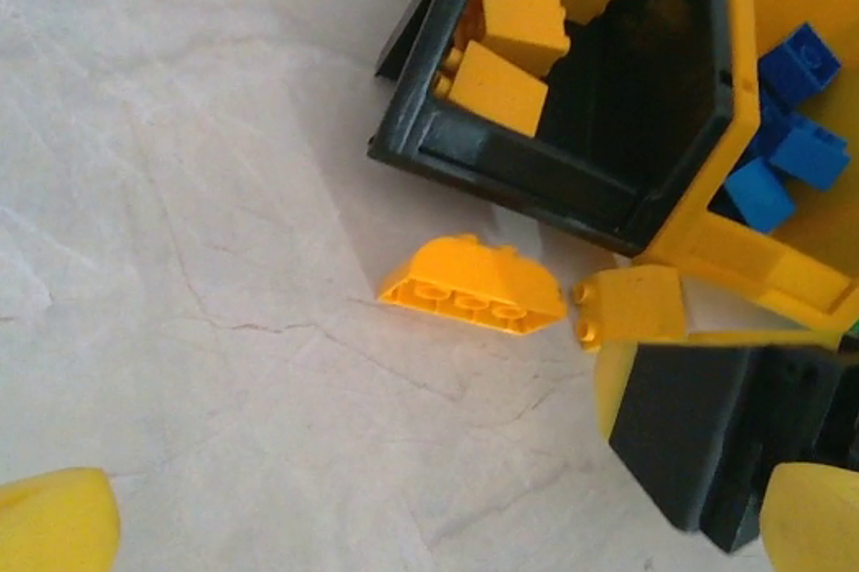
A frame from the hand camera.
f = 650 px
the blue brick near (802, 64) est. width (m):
0.035
